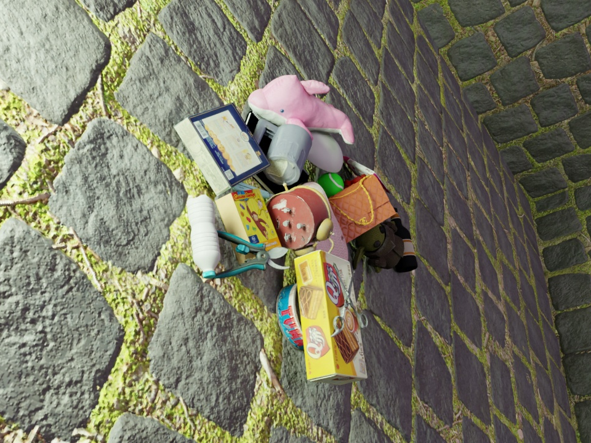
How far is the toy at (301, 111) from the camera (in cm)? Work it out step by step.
Endpoints: (248, 98), (352, 126)
Actual size ~ 23.9 cm
Apparent size = sqrt((352 - 248)**2 + (126 - 98)**2) = 108 px
Focal length ~ 560 px
Distance = focal length * actual size / apparent size = 560 * 23.9 / 108 = 123.9 cm
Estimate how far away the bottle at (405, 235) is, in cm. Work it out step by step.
Endpoints: (397, 212), (400, 272)
Actual size ~ 16.9 cm
Apparent size = sqrt((400 - 397)**2 + (272 - 212)**2) = 60 px
Distance = focal length * actual size / apparent size = 560 * 16.9 / 60 = 157.7 cm
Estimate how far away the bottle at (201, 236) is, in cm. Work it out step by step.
Endpoints: (199, 195), (210, 278)
Actual size ~ 13.6 cm
Apparent size = sqrt((210 - 199)**2 + (278 - 195)**2) = 84 px
Distance = focal length * actual size / apparent size = 560 * 13.6 / 84 = 90.7 cm
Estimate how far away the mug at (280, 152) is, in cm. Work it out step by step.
Endpoints: (288, 123), (288, 185)
Actual size ~ 12.7 cm
Apparent size = 185 - 123 = 62 px
Distance = focal length * actual size / apparent size = 560 * 12.7 / 62 = 114.7 cm
